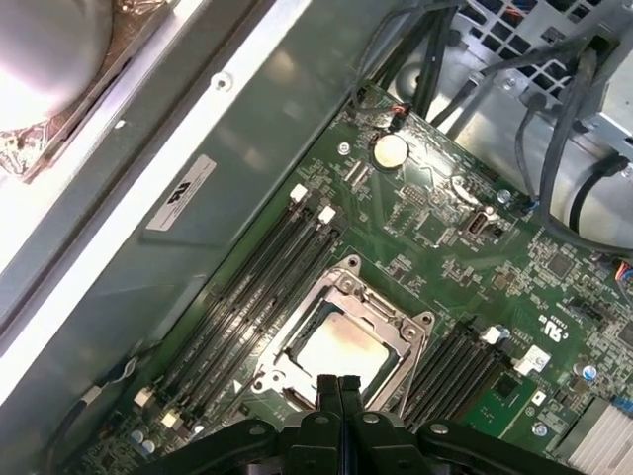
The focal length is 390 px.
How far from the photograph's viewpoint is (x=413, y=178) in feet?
0.782

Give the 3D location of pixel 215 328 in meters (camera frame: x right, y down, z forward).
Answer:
(-0.060, 0.052, 0.238)

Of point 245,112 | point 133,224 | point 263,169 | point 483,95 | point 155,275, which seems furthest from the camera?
point 483,95

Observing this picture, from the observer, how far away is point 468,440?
4.01 inches

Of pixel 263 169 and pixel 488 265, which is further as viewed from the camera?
pixel 488 265

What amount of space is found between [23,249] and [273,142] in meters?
0.111

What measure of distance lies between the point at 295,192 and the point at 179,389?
0.448 ft

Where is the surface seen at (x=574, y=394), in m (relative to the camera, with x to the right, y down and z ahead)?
(0.155, 0.091, 0.232)

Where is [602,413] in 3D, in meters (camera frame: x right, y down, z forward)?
(0.166, 0.098, 0.223)

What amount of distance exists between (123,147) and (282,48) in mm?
45

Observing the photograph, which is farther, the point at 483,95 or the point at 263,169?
the point at 483,95

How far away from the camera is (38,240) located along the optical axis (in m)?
0.091

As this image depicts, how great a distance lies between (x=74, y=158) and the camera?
0.885 ft

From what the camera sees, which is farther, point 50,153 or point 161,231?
point 50,153

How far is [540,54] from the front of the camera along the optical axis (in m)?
0.219

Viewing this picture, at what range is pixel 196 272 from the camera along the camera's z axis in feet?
0.702

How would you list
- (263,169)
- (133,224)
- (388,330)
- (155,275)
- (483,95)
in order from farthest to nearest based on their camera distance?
(483,95) > (388,330) > (263,169) > (155,275) > (133,224)

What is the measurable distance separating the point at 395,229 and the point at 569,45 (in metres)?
0.130

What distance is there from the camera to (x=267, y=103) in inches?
5.49

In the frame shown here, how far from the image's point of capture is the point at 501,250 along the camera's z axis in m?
0.236

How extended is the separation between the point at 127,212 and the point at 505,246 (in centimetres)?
21.5

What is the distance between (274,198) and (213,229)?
0.199ft

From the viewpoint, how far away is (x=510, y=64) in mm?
237
